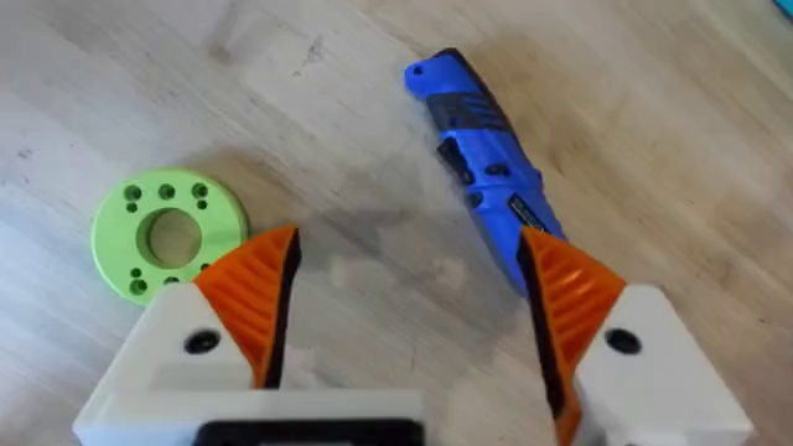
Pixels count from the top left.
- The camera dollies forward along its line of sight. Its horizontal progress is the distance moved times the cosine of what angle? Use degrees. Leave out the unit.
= 80
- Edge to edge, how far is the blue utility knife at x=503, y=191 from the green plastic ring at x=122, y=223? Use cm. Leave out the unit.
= 12.7
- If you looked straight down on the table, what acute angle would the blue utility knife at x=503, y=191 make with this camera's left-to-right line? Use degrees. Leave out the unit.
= 61
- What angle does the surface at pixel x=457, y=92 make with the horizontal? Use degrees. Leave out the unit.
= 10
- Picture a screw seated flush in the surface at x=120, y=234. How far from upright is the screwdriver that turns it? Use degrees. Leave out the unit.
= 2
